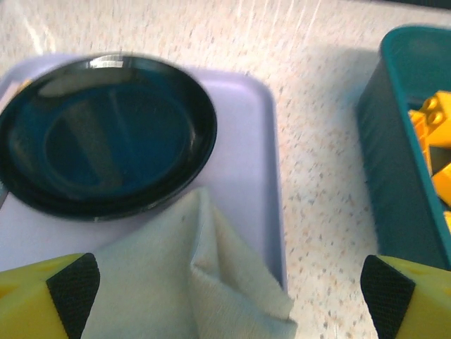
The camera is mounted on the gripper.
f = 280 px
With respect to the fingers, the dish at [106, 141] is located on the left.
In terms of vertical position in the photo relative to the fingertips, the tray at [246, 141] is further up.
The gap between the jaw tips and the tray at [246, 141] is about 0.137 meters.
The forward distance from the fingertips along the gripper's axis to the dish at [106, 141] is 0.116 meters.
